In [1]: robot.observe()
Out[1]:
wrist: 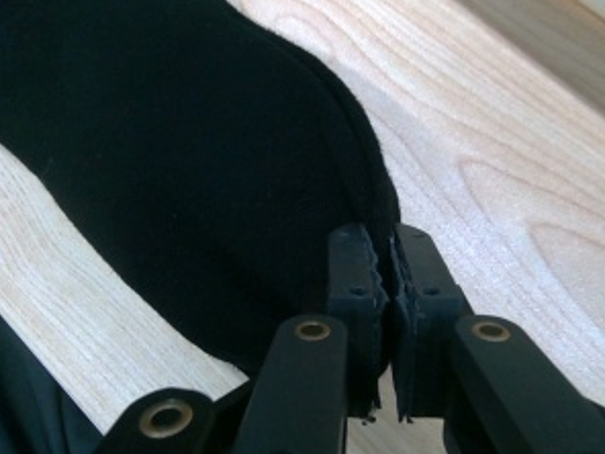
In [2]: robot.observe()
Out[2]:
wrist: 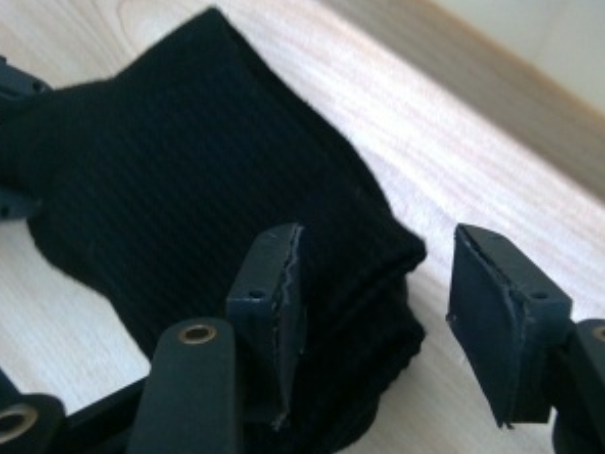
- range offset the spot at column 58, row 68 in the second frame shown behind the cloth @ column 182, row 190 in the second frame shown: 2.6 inches.
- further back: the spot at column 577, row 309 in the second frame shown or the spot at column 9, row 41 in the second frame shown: The spot at column 9, row 41 in the second frame shown.
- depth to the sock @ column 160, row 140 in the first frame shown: 5.4 inches.
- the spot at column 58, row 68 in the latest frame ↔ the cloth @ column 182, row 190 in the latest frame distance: 4.2 inches.
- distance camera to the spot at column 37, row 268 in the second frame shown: 6.6 inches.
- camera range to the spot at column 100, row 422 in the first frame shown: 5.4 inches.
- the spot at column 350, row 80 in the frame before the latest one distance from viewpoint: 5.7 inches.
